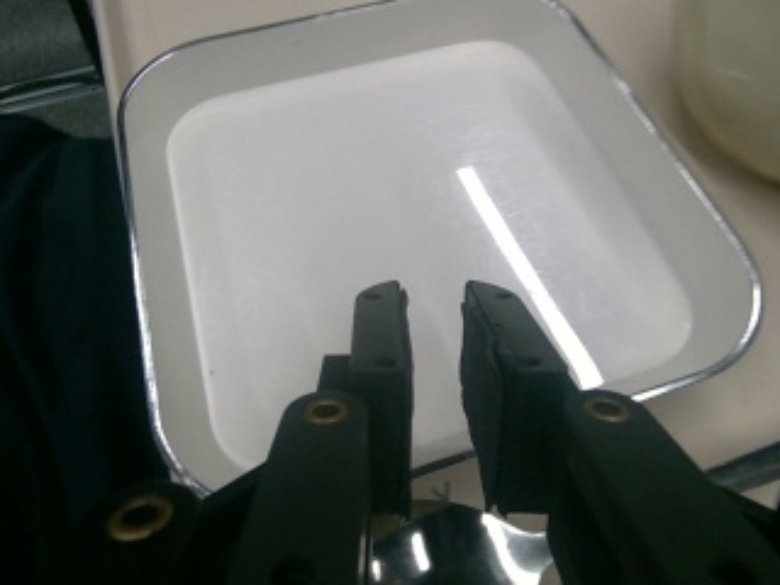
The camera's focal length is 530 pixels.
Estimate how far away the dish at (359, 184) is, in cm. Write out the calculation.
Physical span ≈ 16.9 cm
Edge pixels: (136, 290), (687, 175)
Span in the image = √((687 − 136)² + (290 − 175)²) = 563 px
Depth = focal length × physical span / span in the image = 530 × 16.9 / 563 = 15.9 cm
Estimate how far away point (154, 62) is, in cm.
18.0
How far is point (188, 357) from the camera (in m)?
0.14
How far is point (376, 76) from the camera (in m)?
0.19
